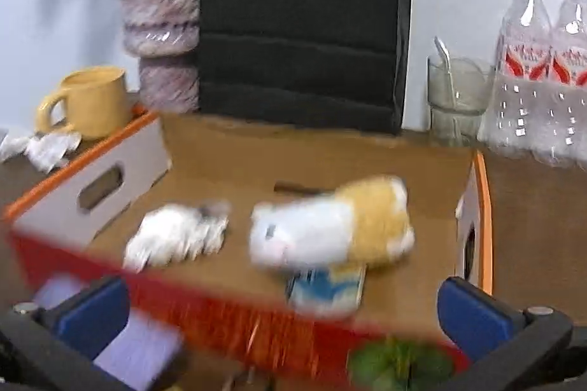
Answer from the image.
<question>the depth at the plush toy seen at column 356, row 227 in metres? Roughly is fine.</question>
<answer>0.34 metres</answer>
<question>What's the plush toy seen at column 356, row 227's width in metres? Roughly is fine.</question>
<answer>0.06 metres</answer>
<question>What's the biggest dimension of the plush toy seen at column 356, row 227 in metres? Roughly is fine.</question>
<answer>0.12 metres</answer>
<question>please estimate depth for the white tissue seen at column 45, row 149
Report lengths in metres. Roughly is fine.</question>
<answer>0.54 metres</answer>
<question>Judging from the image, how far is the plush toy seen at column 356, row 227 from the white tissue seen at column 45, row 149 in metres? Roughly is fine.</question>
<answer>0.41 metres</answer>
